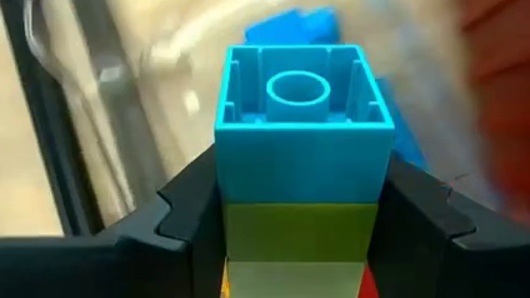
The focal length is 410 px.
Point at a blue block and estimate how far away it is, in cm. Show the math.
Pixel: (303, 132)
Opposite edges: (215, 123), (393, 123)
Size in the image = 393 − 215 = 178 px
Actual size ≈ 3.1 cm
Depth = focal length × actual size ÷ size in the image = 410 × 3.1 ÷ 178 = 7.1 cm
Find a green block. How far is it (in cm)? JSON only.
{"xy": [275, 232], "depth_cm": 8.4}
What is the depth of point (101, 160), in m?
0.292
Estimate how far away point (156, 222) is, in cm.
6.3
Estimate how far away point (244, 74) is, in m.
0.095
